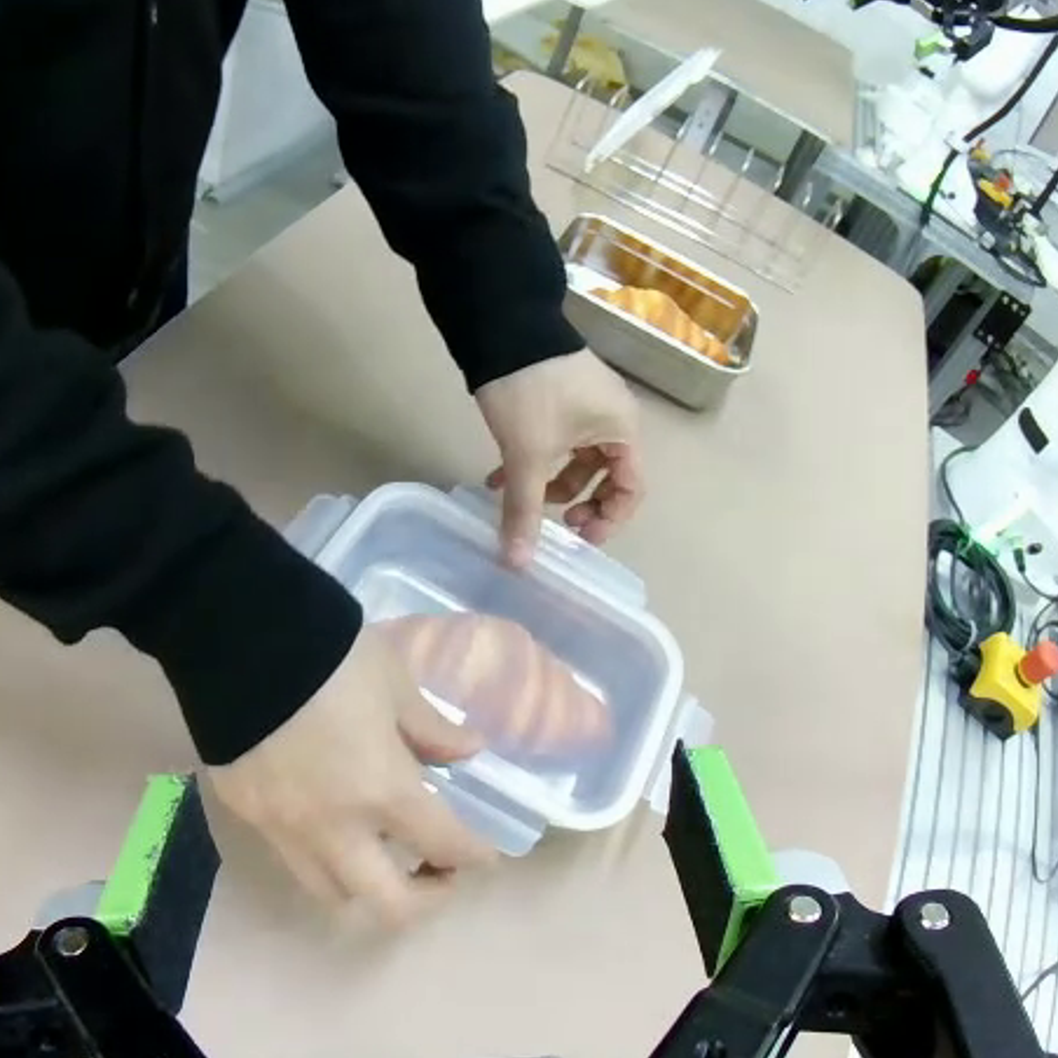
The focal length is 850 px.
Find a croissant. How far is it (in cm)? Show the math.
Location: (478, 661)
Edges: (430, 616), (583, 758)
Span in the image = sqrt((583 - 430)^2 + (758 - 616)^2) = 209 px
Actual span ≈ 11.1 cm
Depth = focal length * actual span / span in the image = 850 * 11.1 / 209 = 45.1 cm
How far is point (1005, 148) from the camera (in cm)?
199.5
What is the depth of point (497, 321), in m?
0.422
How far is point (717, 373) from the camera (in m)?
0.619
